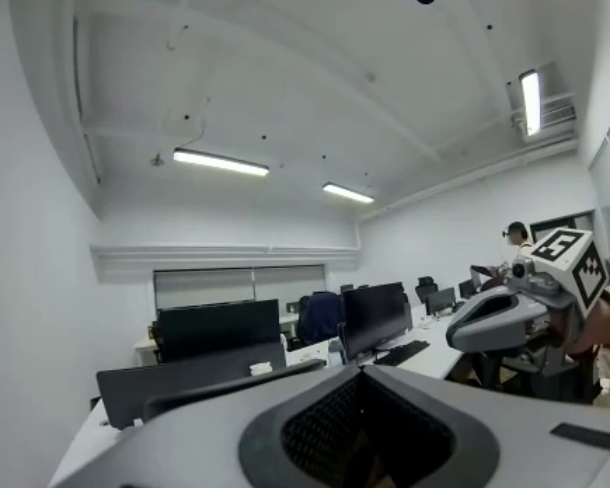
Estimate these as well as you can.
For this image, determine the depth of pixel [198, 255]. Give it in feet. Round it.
That's 11 ft.
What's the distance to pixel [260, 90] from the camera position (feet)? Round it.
It's about 8 ft away.
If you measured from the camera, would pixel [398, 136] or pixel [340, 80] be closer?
Pretty sure it's pixel [340, 80].
